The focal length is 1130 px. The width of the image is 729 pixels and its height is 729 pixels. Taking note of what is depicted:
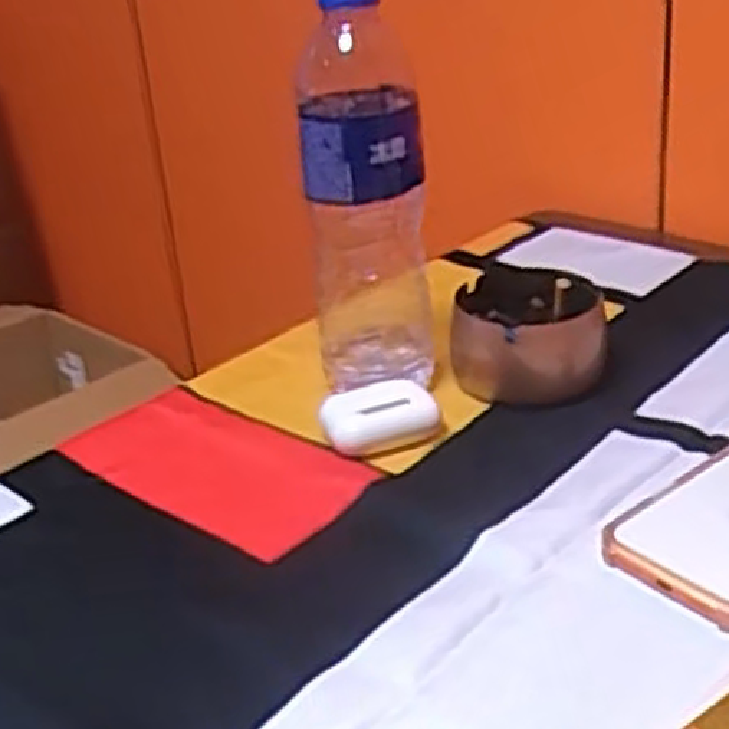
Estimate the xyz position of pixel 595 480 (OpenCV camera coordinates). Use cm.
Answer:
(11.4, 5.7, 55.4)

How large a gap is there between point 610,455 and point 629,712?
0.187m

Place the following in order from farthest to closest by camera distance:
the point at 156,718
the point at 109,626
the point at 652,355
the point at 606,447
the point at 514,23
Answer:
the point at 514,23 → the point at 652,355 → the point at 606,447 → the point at 109,626 → the point at 156,718

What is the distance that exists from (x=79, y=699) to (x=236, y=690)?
0.062 meters

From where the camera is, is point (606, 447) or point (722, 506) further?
point (606, 447)

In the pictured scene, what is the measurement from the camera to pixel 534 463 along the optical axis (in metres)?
0.565

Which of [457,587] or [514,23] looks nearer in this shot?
[457,587]

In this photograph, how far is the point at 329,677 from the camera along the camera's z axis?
0.443m

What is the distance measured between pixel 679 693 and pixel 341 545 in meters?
0.174

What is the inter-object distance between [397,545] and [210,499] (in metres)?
0.105

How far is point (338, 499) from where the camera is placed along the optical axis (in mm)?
560

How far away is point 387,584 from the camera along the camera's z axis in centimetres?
48.8

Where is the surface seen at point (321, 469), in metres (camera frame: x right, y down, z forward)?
(-0.022, 0.053, 0.578)

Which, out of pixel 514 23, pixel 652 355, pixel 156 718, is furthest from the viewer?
pixel 514 23

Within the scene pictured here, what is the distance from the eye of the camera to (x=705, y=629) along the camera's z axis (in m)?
0.447

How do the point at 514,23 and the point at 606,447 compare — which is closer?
the point at 606,447

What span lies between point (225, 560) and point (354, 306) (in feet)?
0.879

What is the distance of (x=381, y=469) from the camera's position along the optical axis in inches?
22.76

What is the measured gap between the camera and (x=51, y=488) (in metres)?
0.591

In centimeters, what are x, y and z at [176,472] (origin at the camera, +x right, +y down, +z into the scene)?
(-9.7, 5.5, 58.7)

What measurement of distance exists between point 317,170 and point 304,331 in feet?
0.504

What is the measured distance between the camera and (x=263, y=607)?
48.6 cm

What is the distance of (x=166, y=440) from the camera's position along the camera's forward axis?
0.612 metres
